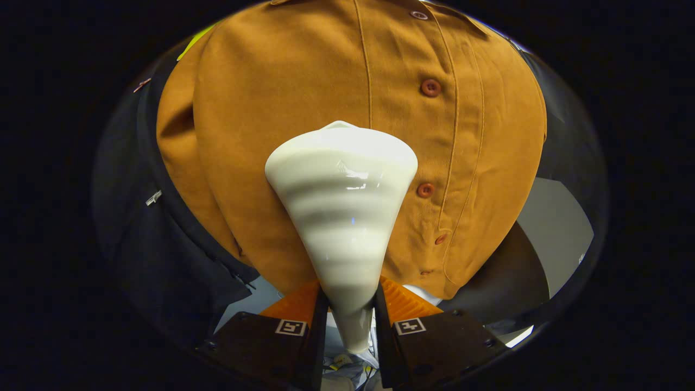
**how much behind the button placket seen at (430, 87) is the spot at pixel (456, 158)
No need to be exact. Write numbers in words.**
forty-one millimetres

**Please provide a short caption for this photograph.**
A gripper holds a glossy white object in front of an orange-brown buttoned garment.

**Is it the brown shirt seen at (304, 81) or the spot at pixel (492, 250) that's farther from the camera?**
the spot at pixel (492, 250)

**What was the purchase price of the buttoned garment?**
The photo cannot show its price.

**The spot at pixel (222, 139) or the spot at pixel (216, 214), farther from camera?**
the spot at pixel (216, 214)

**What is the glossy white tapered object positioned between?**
It is positioned between the two jaws of the gripper.

